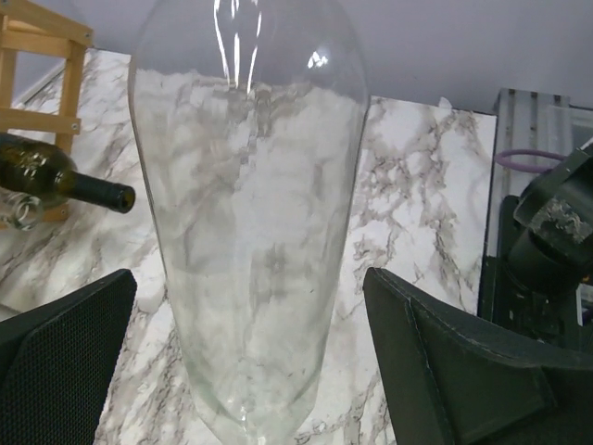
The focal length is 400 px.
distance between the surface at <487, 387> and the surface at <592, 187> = 31.0 centimeters.
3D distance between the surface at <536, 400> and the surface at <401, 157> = 50.0 centimeters.
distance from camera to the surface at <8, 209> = 30.1 centimeters.
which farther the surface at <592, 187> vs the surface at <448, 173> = The surface at <448, 173>.
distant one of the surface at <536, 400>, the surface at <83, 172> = The surface at <83, 172>.
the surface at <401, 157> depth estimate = 53.7 centimeters.
